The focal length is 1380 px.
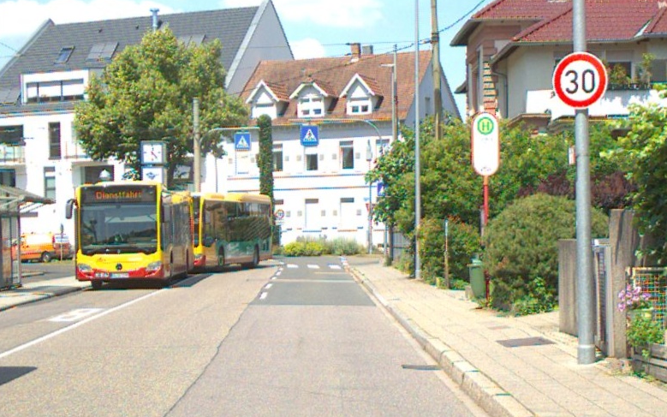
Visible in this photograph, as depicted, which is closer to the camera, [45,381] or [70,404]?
[70,404]

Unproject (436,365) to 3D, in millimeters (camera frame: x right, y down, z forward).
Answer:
(1332, 1945, 17898)

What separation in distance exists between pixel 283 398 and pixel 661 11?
1446 inches

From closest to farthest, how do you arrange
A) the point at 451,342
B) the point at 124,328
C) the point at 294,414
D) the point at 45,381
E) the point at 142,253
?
the point at 294,414, the point at 45,381, the point at 451,342, the point at 124,328, the point at 142,253

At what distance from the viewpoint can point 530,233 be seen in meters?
24.5

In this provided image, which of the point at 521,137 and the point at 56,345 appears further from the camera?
the point at 521,137

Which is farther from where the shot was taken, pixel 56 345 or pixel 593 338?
pixel 56 345

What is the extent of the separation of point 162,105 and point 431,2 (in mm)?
29668

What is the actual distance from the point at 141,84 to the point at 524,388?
59056 mm

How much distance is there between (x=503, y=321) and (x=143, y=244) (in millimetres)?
19396

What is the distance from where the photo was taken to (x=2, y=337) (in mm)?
22514

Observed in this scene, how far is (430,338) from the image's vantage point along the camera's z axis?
2079 cm

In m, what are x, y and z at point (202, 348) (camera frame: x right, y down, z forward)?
(-1.90, 1.95, 20.01)

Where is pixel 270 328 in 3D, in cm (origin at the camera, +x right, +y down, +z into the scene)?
(-110, 200, 2399)

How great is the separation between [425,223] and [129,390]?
1054 inches

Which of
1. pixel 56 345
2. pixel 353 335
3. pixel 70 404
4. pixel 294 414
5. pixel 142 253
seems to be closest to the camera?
pixel 294 414

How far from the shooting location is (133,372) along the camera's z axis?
660 inches

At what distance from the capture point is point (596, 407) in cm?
1191

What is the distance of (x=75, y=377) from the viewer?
16199 millimetres

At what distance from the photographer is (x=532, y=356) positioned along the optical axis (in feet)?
54.6

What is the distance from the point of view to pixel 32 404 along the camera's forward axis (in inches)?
530

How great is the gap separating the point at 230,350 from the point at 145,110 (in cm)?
5128

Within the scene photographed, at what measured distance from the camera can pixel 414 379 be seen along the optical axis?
16034 millimetres
